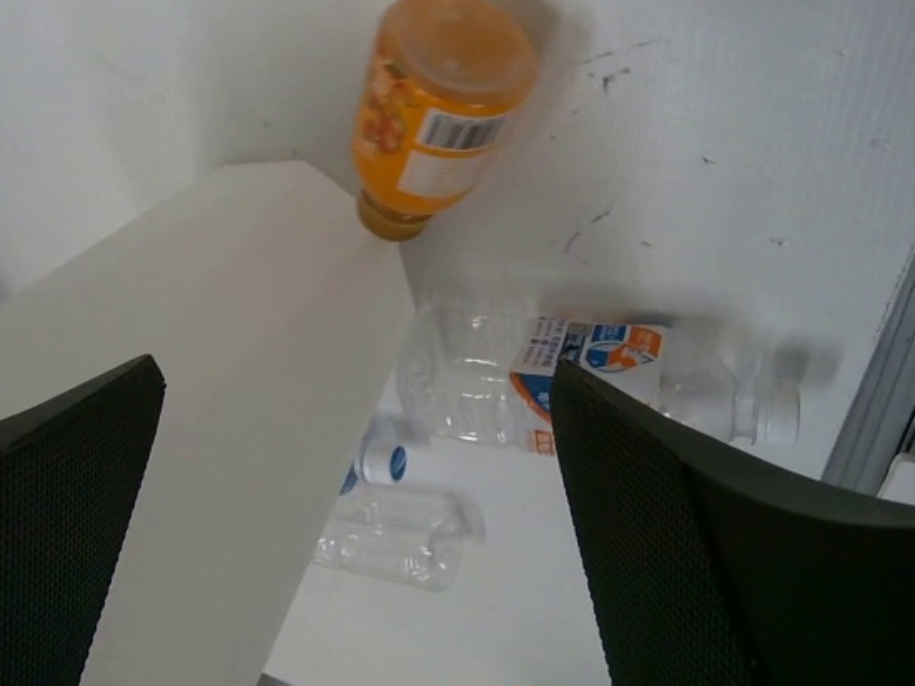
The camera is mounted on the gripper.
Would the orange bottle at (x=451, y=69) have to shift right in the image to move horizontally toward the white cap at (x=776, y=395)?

Yes.

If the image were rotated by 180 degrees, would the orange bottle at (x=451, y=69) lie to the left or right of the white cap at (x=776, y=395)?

Right.

